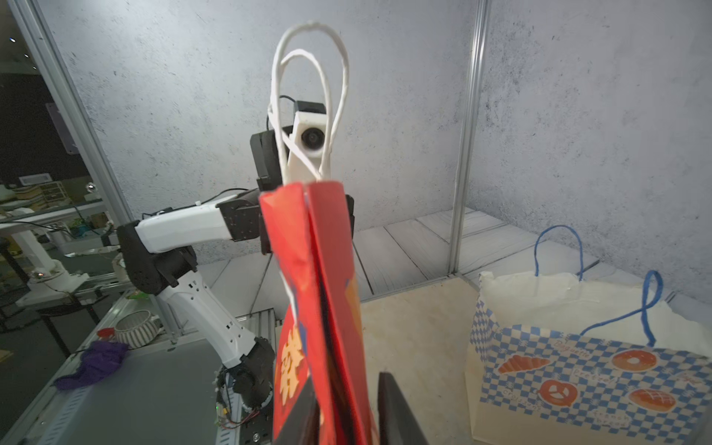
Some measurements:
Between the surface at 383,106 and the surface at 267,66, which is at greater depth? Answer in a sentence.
Out of the surface at 383,106 and the surface at 267,66, the one further from the camera is the surface at 383,106.
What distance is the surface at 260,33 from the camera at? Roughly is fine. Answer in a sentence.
From the viewpoint of this photo, the surface at 260,33 is 550 millimeters away.
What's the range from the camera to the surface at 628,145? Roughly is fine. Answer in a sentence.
Relative to the camera, the surface at 628,145 sits at a depth of 472 millimeters.
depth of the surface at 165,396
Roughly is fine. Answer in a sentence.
From where the picture was taken, the surface at 165,396 is about 597 millimeters away.
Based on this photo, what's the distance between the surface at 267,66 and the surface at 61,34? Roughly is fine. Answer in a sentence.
A straight line from the surface at 267,66 to the surface at 61,34 would be 364 millimeters long.
